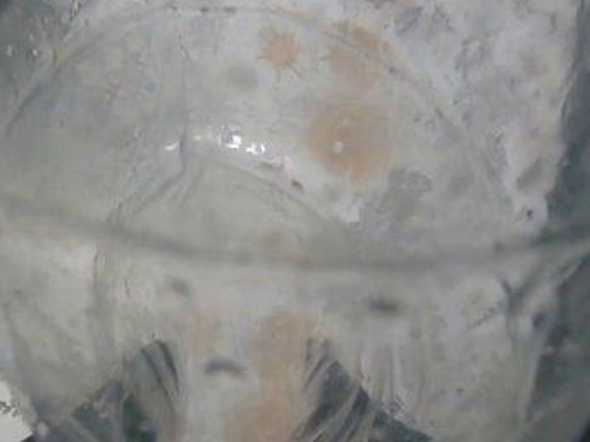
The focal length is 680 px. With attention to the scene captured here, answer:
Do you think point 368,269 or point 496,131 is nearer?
point 368,269

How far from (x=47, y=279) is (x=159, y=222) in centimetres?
5.3

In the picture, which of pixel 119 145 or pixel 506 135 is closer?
pixel 119 145

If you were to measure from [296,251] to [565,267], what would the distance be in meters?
0.135

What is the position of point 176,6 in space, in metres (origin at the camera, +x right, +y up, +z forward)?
(-0.059, 0.106, 0.341)

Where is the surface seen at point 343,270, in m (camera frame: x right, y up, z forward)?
(0.021, -0.022, 0.296)

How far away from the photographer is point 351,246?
29.9cm

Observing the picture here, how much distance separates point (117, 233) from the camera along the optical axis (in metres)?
0.285

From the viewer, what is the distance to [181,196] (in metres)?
0.294

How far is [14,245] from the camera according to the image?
27.7 cm

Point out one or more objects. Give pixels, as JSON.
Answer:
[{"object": "held bottle", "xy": [276, 312]}]

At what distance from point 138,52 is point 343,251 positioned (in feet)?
0.454

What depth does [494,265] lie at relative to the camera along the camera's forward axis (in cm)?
32.0

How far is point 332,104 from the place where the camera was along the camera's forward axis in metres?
0.334

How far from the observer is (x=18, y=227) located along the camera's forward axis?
0.279m

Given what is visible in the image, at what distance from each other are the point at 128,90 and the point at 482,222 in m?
0.178

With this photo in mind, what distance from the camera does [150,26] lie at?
1.099 ft
